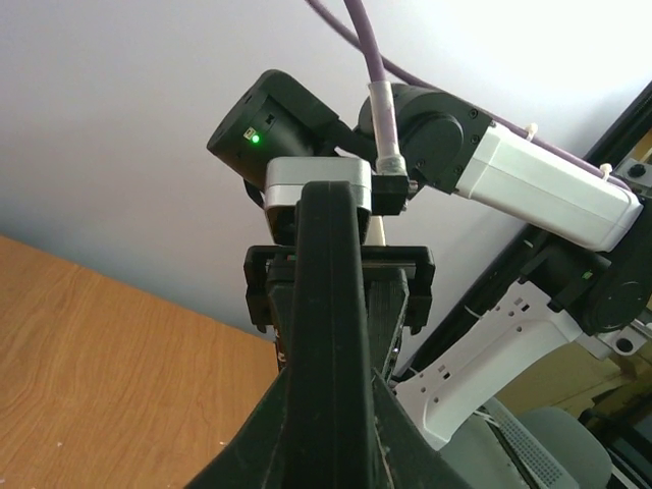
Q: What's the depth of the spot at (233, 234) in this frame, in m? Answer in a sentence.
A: Measured from the camera, the spot at (233, 234) is 0.639 meters away.
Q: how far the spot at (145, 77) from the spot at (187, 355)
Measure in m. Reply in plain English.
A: Straight-line distance, the spot at (145, 77) to the spot at (187, 355): 0.375 meters.
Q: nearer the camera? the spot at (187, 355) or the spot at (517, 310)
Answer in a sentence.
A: Between the spot at (517, 310) and the spot at (187, 355), the nearer to the camera turns out to be the spot at (517, 310).
